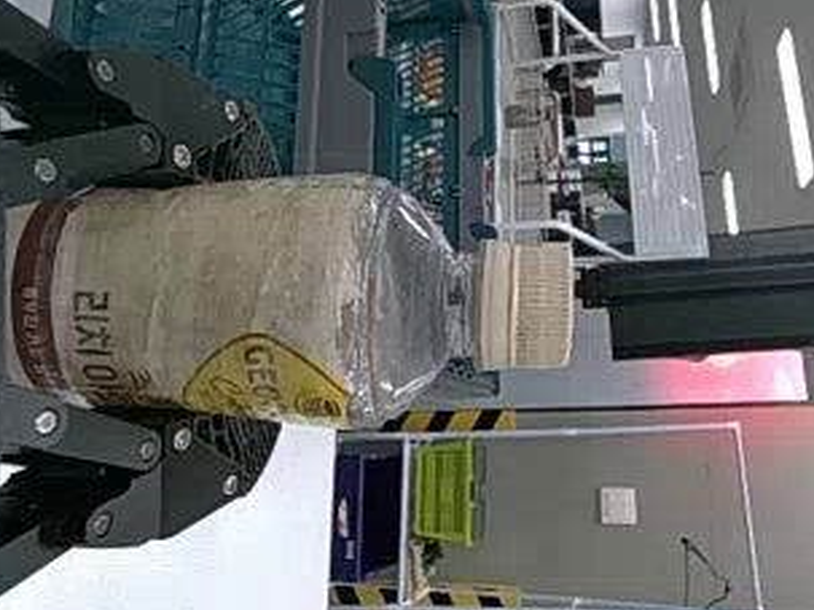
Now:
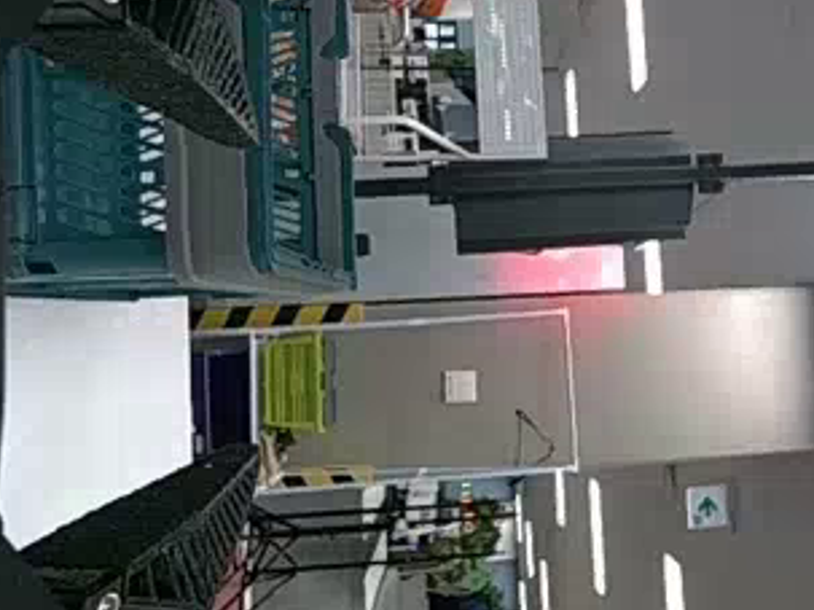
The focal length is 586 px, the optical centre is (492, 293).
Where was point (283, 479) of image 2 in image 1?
[429, 595]
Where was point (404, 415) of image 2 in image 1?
[556, 534]
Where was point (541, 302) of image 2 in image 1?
[706, 413]
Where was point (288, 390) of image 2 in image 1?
[438, 499]
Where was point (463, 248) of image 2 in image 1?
[620, 354]
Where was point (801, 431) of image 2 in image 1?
out of view
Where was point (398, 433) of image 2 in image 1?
[550, 555]
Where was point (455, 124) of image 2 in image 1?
[609, 232]
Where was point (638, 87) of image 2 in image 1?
[805, 182]
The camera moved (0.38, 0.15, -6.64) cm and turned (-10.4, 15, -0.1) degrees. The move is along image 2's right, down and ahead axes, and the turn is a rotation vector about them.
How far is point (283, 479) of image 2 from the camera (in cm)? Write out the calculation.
Match in image 1: (429, 595)
Lens distortion: small
With the camera's turn undone = (429, 595) rotated by (10.4, -15, 0.1) degrees = (276, 484)
Parallax in x = 276 − 283 = -7 px, too small to triangulate
Estimated depth ≈ 221.4 cm
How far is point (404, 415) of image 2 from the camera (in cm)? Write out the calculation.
Match in image 1: (556, 534)
Lens distortion: small
With the camera's turn undone = (556, 534) rotated by (10.4, -15, 0.1) degrees = (402, 418)
Parallax in y = 418 − 415 = 3 px, too small to triangulate
Estimated depth ≈ 231.5 cm
